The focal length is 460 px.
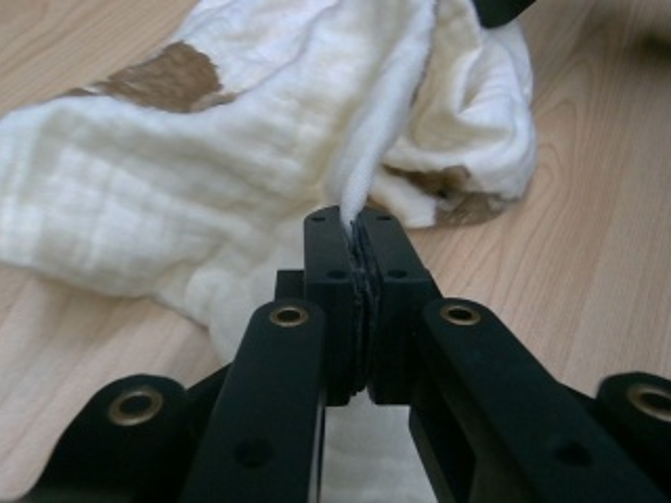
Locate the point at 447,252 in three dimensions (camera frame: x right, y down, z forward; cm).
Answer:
(4.3, 0.0, 17.9)

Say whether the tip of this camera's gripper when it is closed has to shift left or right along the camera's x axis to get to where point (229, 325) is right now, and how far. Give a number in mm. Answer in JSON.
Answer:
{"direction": "left", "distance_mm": 37}

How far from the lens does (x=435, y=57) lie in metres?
0.179

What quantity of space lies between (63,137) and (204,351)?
0.073 metres

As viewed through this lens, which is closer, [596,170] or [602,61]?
[596,170]

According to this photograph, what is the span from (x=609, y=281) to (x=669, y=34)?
199mm

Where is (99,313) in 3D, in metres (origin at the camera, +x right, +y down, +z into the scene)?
(-0.077, 0.020, 0.145)

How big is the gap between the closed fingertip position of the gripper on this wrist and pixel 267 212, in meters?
0.045

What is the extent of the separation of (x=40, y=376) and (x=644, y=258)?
230 mm

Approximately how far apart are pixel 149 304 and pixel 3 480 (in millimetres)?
61

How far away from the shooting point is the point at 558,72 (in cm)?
24.8

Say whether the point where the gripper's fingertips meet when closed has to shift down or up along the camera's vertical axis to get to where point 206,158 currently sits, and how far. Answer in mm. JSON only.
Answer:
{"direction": "up", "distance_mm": 30}

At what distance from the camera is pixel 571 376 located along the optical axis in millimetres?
164

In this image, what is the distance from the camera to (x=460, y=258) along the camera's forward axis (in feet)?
0.587

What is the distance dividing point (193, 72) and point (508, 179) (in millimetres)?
125

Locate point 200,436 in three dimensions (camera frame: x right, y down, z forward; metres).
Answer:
(-0.019, 0.026, 0.063)

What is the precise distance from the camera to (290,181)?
0.144 m

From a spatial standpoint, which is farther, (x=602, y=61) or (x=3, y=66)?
(x=602, y=61)

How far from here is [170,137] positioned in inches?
4.87

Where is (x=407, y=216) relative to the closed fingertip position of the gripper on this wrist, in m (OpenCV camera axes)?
(0.023, -0.015, 0.065)

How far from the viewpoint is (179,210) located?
134mm

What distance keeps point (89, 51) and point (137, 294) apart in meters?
0.126

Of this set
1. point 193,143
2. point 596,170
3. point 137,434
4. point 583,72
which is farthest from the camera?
point 583,72

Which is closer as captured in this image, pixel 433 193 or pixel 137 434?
pixel 137 434

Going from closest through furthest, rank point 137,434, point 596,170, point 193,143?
point 137,434
point 193,143
point 596,170

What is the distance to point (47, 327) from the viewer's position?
0.140 meters

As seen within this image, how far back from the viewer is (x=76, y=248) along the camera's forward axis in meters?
0.115
